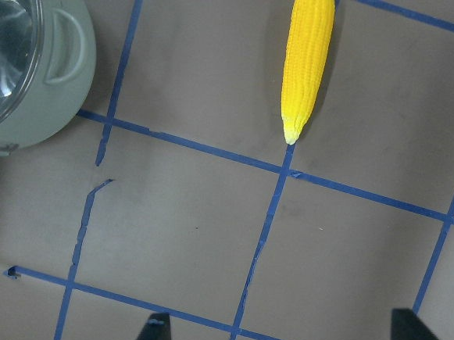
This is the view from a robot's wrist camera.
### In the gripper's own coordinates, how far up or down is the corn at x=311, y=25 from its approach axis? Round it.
Up: 22 cm.

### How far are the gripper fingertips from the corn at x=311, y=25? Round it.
37 cm.

